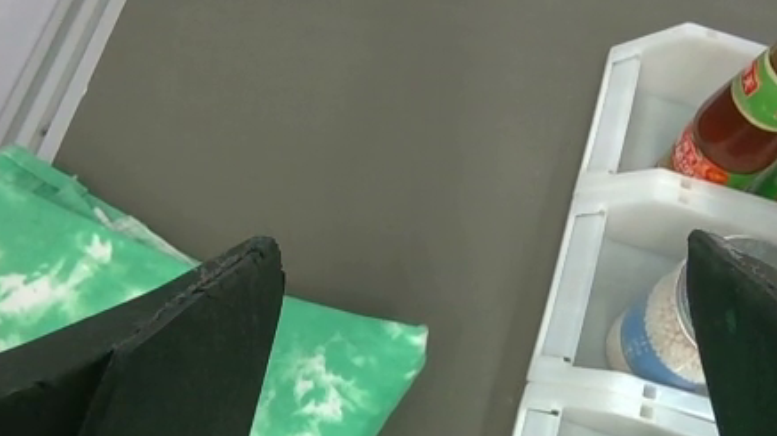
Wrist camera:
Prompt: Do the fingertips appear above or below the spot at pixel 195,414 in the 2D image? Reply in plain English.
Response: The fingertips appear above the spot at pixel 195,414 in the 2D image.

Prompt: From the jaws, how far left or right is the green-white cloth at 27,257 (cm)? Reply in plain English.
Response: Maybe 25.2 cm left.

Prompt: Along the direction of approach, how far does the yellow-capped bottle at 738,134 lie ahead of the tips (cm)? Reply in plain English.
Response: Estimated 17.6 cm.

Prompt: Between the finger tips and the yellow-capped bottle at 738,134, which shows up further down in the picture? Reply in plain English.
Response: The finger tips are further down in the picture.

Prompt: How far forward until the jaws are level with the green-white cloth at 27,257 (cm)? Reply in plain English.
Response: Something like 12.2 cm.

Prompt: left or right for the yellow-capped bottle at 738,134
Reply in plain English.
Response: For the yellow-capped bottle at 738,134, it's right.

